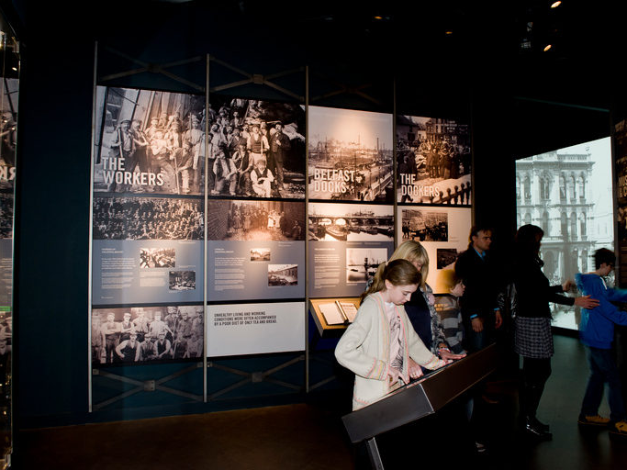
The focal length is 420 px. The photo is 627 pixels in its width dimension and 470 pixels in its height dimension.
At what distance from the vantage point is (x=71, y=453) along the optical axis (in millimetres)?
3542

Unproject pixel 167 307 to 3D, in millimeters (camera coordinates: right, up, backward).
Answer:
(-1518, -748, -4389)

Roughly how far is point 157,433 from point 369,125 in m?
4.05

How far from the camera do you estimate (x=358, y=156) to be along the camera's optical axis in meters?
5.13

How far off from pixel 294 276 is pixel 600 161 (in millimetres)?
5729

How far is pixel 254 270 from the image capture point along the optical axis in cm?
469

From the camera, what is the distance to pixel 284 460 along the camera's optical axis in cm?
340

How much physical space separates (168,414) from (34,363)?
4.54 ft

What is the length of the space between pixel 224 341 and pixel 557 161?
6678 millimetres

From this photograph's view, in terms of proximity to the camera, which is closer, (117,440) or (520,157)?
(117,440)

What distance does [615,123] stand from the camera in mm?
4984

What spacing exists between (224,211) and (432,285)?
2.77 m

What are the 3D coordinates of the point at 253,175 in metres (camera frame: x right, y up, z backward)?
(-0.67, 0.66, -4.71)

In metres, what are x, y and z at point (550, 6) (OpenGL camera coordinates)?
(2.52, 2.43, -4.50)

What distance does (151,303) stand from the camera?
4.35m

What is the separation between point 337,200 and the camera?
5.00 metres

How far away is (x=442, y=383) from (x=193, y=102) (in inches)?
159

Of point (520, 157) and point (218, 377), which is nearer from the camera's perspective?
point (218, 377)

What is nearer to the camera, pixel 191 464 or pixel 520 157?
pixel 191 464

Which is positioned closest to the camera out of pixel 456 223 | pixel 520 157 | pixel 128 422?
pixel 128 422

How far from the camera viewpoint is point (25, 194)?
4142mm

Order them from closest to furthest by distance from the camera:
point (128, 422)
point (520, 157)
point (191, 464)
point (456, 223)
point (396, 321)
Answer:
point (396, 321), point (191, 464), point (128, 422), point (456, 223), point (520, 157)

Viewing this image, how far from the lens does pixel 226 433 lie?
394cm
